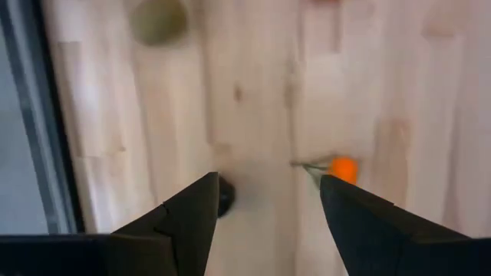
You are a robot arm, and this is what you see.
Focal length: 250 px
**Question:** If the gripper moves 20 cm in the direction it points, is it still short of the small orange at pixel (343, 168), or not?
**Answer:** Nope.

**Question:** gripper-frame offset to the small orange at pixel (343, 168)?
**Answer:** Right 10.1 cm, down 7.5 cm, forward 16.6 cm.

